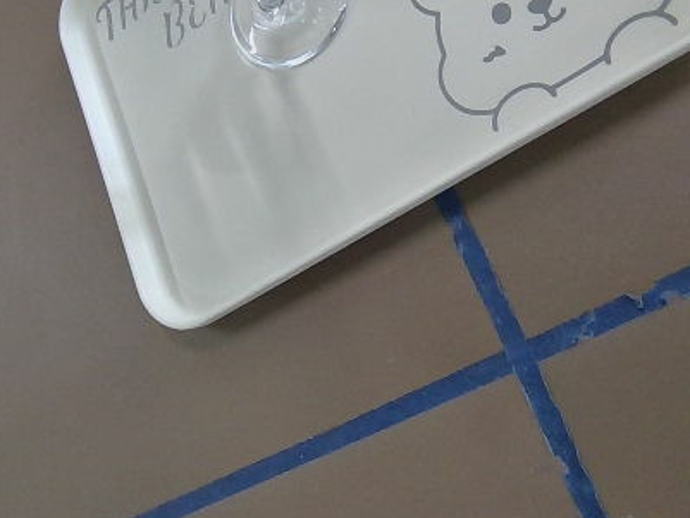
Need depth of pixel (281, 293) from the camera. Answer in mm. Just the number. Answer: 379
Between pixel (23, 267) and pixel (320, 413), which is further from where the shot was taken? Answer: pixel (23, 267)
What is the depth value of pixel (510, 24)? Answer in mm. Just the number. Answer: 331
